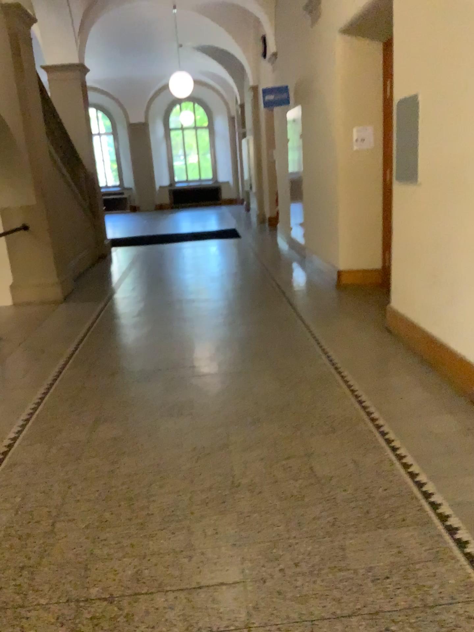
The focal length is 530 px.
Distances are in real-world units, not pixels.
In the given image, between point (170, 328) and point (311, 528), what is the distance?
2.99 meters

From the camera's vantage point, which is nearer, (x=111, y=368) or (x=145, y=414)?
(x=145, y=414)

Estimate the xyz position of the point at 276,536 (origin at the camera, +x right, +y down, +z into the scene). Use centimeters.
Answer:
(16, 91, 214)

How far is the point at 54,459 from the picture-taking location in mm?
2842

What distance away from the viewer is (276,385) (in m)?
3.60

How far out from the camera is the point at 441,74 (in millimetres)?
3234

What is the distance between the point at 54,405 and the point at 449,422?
246 cm

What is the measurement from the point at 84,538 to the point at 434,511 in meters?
1.46

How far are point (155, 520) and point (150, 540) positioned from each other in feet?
0.40

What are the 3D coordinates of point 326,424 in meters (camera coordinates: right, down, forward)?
(0.51, 0.65, 3.01)

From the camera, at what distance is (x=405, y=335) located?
4.16 m

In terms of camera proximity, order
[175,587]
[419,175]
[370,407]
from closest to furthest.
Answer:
[175,587] → [370,407] → [419,175]

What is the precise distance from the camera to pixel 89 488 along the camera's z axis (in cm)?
255

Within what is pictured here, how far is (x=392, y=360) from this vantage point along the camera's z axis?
3.88m

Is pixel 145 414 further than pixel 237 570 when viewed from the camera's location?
Yes

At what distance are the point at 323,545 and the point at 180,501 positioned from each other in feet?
2.23

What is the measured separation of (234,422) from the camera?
3119 millimetres

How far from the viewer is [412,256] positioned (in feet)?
13.0

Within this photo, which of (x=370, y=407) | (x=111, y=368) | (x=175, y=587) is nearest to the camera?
(x=175, y=587)

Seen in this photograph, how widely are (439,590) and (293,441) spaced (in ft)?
3.70

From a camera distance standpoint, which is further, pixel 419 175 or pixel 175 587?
pixel 419 175

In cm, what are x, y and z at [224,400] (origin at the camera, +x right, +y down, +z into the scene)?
(-7, 59, 343)

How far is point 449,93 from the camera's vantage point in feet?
10.4
